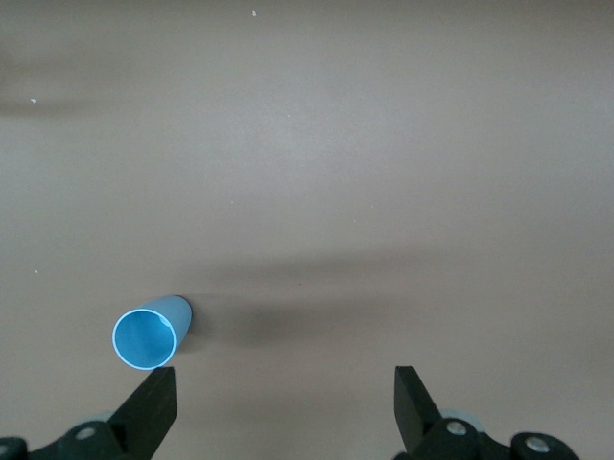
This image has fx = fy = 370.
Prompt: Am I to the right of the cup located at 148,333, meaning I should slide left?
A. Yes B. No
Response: A

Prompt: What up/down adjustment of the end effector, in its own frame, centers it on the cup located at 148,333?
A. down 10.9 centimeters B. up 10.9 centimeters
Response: A

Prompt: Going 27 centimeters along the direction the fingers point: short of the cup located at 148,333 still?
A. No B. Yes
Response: B

